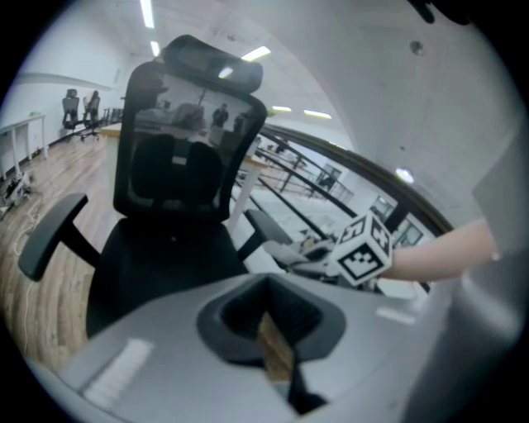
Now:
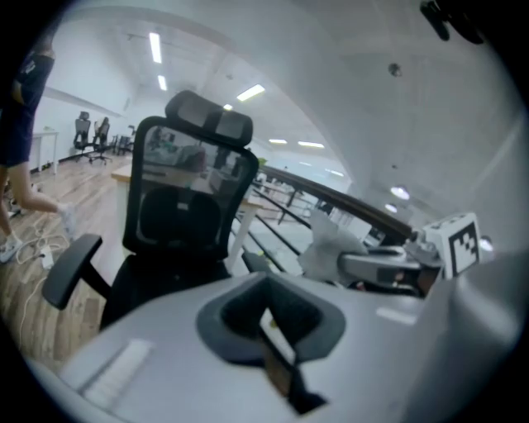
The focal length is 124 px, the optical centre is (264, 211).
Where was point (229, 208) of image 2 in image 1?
[231, 164]
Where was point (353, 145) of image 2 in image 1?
[363, 119]
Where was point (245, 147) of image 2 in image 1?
[251, 94]
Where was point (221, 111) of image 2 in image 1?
[226, 57]
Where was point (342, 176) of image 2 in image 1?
hidden
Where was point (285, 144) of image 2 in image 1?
[289, 112]
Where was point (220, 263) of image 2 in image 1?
[220, 224]
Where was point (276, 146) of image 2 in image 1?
[279, 114]
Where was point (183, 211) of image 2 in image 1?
[180, 165]
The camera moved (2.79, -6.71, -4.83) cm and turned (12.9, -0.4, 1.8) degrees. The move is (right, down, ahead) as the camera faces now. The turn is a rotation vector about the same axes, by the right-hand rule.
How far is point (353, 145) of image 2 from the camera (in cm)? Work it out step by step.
Match in image 1: (363, 119)
Lens distortion: too large to triangulate
Estimated depth ≈ 248.8 cm
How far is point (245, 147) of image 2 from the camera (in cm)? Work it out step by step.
Match in image 1: (251, 94)
Lens distortion: too large to triangulate
Estimated depth ≈ 50.9 cm
